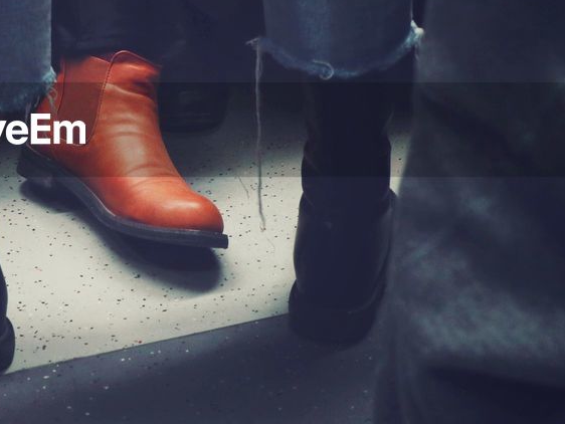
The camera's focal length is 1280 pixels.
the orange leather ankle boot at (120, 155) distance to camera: 125 cm
